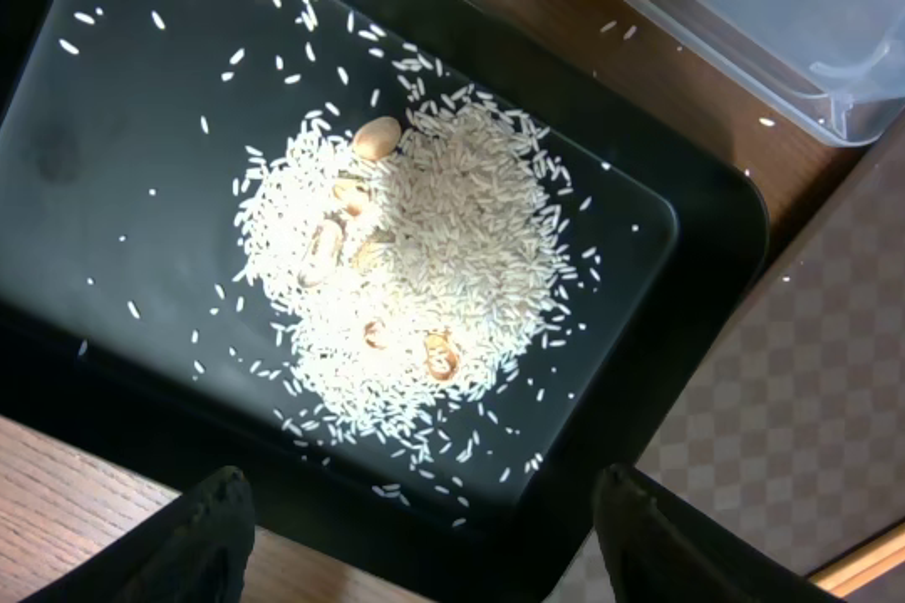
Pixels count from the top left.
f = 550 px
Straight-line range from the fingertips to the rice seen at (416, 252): 12.9 centimetres.
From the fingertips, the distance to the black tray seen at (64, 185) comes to 18.5 centimetres.
